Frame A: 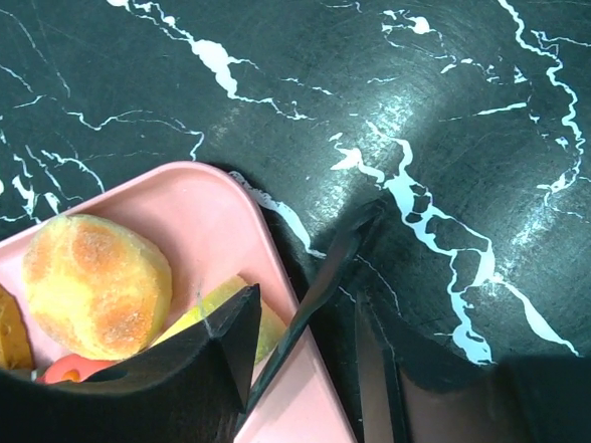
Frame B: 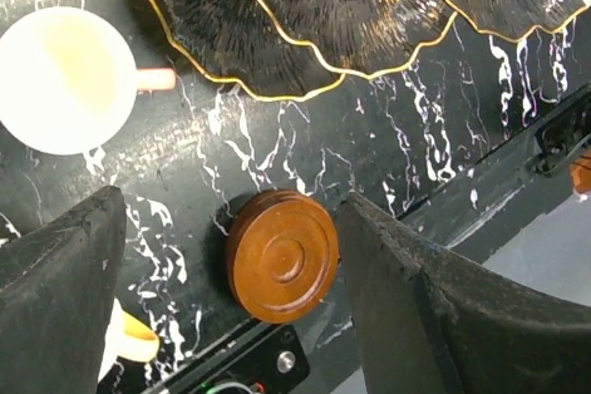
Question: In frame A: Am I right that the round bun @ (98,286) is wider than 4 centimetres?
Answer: Yes

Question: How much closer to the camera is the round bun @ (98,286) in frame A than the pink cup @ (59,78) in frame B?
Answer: 13.1 centimetres

